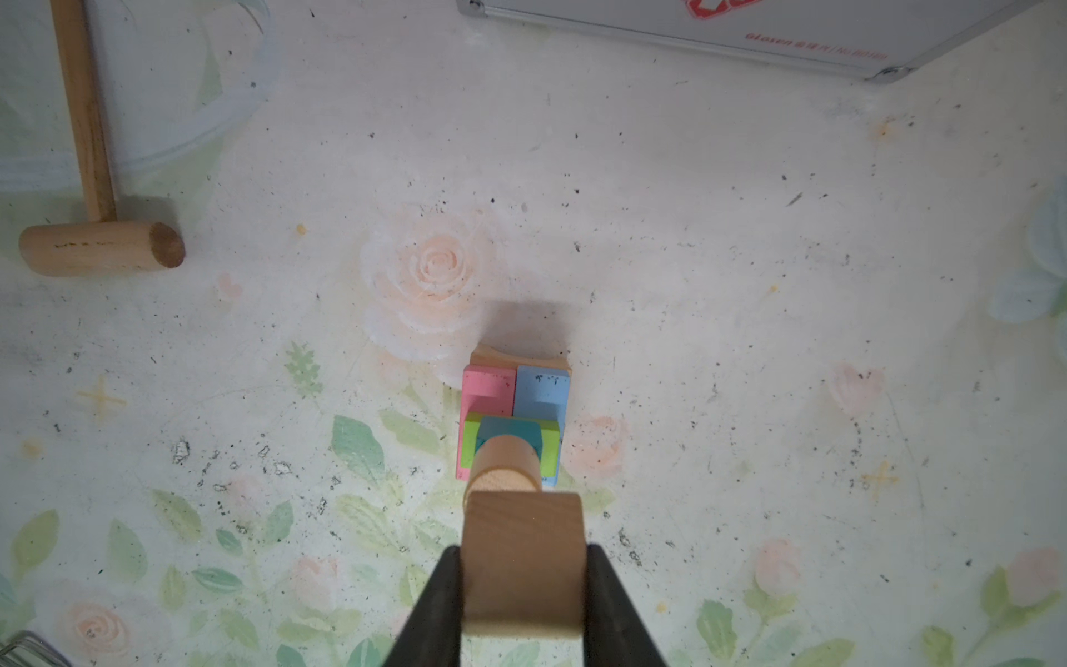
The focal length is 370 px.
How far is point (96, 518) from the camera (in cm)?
26.7
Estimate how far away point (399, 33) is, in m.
0.213
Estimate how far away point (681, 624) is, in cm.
27.9
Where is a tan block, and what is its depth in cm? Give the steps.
Pixel: (523, 523)
Edge pixels: (462, 562), (585, 565)
Apparent span = sqrt((585 - 462)^2 + (565 - 562)^2) = 123 px
Real span ≈ 2.9 cm
Distance = focal length * real span / apparent span = 370 * 2.9 / 123 = 8.7 cm
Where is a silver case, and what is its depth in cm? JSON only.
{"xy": [751, 25], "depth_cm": 18.7}
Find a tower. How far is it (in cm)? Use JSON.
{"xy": [487, 388], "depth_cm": 20.2}
